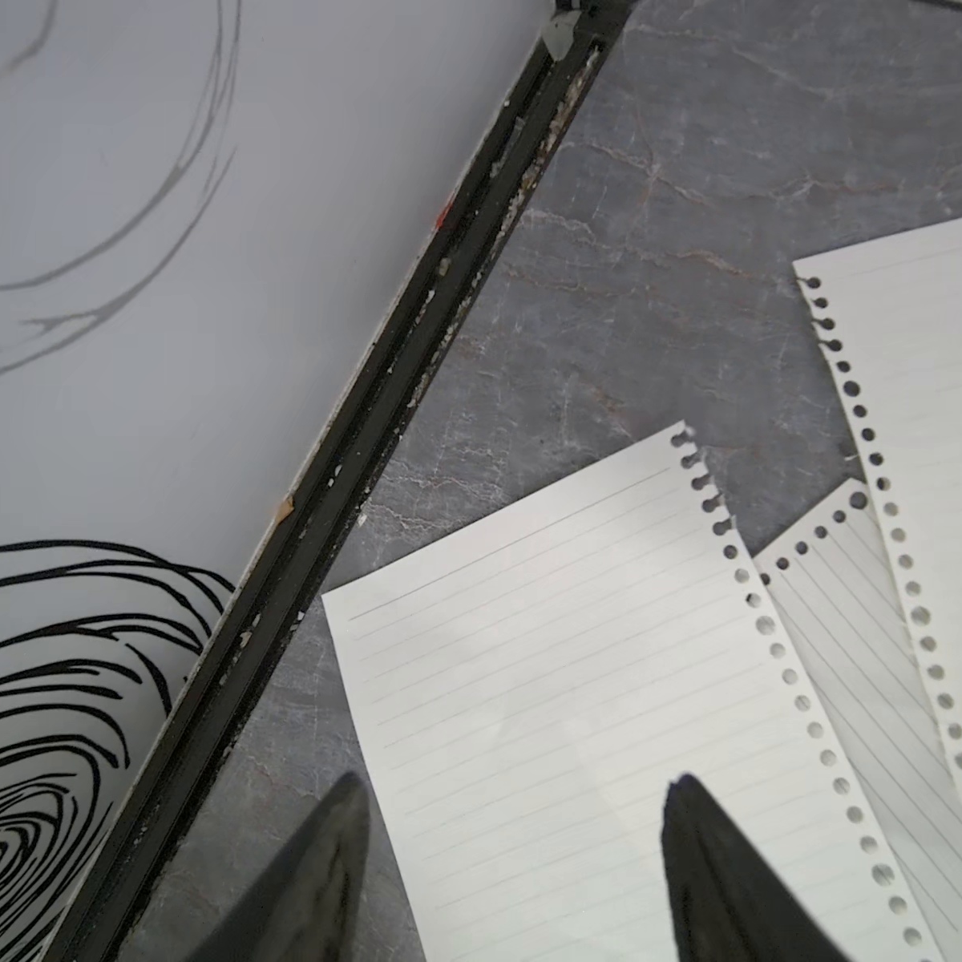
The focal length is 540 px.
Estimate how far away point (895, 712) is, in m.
0.199
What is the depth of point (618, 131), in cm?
26.8
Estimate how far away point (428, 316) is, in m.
0.313
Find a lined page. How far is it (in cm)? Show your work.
Location: (568, 659)
Edges: (406, 885), (812, 689)
Size in pixels = sqrt((812 - 406)**2 + (885 - 689)**2) = 451 px
Physical size ~ 17.8 cm
Distance from the camera = focal length * physical size / size in pixels = 540 * 17.8 / 451 = 21.3 cm
